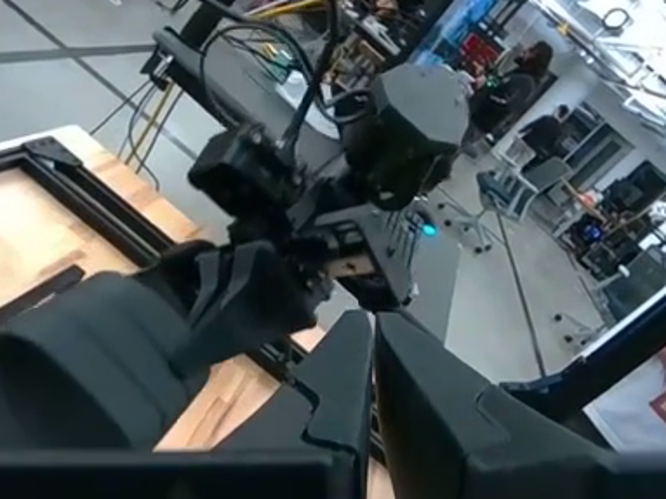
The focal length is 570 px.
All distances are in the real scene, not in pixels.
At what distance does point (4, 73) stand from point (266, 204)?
2.68 meters

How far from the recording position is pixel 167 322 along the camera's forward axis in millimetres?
296

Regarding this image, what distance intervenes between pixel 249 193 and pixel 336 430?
273 millimetres

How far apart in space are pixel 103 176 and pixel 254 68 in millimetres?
511

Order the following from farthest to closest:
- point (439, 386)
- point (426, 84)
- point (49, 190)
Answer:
point (49, 190)
point (426, 84)
point (439, 386)

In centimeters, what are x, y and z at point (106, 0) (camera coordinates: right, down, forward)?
(-157.5, -173.1, 382.5)

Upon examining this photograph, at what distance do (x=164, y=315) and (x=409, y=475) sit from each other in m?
0.24

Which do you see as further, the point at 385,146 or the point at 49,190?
the point at 49,190

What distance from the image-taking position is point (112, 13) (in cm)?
368.6

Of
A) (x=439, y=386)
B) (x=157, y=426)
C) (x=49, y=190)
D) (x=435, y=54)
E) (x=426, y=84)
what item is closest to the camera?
(x=439, y=386)

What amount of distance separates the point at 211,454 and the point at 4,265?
2.204 feet

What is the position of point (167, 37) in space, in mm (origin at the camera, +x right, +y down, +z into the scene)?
(-313, -401, 1046)

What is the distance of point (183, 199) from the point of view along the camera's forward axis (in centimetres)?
258.0

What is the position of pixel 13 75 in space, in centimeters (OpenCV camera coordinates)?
(-145.6, -79.1, 249.5)

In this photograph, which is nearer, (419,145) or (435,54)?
(419,145)

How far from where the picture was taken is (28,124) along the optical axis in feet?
7.59

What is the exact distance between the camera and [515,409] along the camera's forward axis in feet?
0.22

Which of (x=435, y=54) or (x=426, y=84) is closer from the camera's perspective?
(x=426, y=84)

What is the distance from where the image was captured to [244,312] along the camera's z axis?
30.9 centimetres

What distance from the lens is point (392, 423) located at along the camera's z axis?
91 mm

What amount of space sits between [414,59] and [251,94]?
0.35 metres

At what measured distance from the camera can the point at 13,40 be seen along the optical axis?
2.71m

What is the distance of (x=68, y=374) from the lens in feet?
0.82
